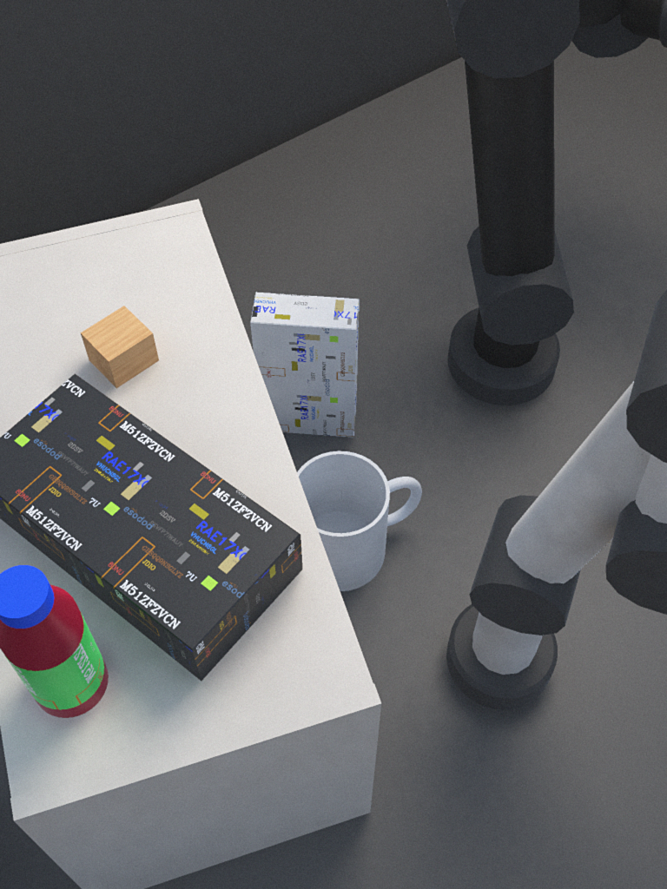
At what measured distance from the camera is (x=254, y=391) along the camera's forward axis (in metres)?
0.769

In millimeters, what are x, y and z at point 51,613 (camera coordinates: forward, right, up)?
(553, -148, -88)

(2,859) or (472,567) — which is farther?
(472,567)

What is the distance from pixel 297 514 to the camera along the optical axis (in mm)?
712

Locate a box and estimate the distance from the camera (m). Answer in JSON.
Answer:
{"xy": [308, 360], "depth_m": 0.952}

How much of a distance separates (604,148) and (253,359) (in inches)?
27.48

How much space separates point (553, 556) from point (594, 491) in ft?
0.276

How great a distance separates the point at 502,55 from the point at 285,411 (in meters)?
0.411

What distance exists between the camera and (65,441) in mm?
686

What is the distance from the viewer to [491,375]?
3.438 feet

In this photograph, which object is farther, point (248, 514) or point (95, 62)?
point (95, 62)

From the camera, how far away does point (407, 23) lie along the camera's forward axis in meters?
1.306

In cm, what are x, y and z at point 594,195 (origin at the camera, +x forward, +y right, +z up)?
(123.7, 30.6, 29.1)

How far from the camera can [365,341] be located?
1117 millimetres

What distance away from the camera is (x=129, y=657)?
2.150ft

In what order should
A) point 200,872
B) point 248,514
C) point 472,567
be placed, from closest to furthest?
point 248,514
point 200,872
point 472,567

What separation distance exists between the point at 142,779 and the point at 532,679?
1.244 ft

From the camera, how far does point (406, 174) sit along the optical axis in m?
1.257
